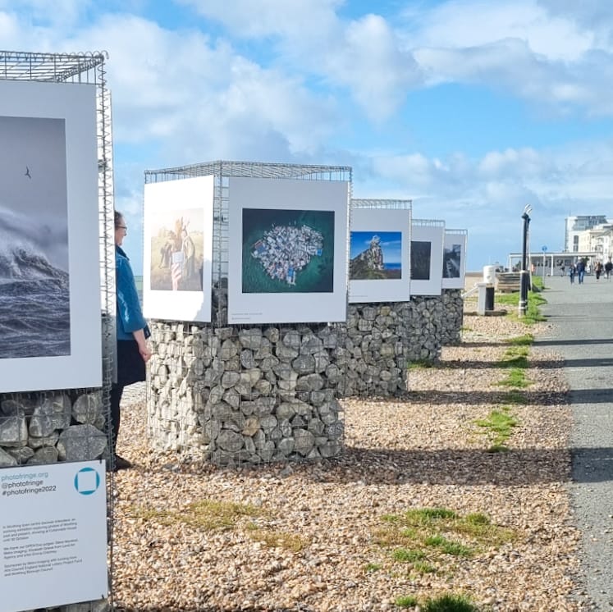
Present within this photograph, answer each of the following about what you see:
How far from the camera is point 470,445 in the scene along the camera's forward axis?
35.2 ft

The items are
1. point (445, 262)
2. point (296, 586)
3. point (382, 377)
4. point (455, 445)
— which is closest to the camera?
point (296, 586)

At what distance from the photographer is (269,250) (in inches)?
371

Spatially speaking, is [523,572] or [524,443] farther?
[524,443]

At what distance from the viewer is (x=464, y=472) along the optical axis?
927cm

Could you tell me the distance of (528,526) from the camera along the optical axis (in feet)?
24.2

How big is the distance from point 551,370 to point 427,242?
4708 mm

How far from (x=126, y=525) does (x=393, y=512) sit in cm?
233

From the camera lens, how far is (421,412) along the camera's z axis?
1334cm

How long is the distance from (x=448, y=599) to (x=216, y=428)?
4.30m

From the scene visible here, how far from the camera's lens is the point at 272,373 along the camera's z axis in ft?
31.1

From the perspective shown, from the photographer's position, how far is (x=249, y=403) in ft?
30.8

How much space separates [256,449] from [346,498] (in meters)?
1.57

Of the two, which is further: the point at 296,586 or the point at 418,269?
the point at 418,269

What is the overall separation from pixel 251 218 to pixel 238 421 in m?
2.20

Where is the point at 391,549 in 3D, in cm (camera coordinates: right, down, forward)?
(65, 187, 665)

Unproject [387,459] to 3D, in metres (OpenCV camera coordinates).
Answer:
(0.93, 1.75, 9.90)

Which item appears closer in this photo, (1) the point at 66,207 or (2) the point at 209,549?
(1) the point at 66,207

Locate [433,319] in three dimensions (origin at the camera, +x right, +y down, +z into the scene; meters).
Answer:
(3.09, 0.33, 21.00)

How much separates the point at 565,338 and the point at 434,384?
993cm

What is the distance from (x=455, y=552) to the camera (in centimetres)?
659

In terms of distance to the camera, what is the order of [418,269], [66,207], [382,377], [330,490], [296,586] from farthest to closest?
[418,269]
[382,377]
[330,490]
[296,586]
[66,207]

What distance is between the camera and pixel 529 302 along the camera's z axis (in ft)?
132
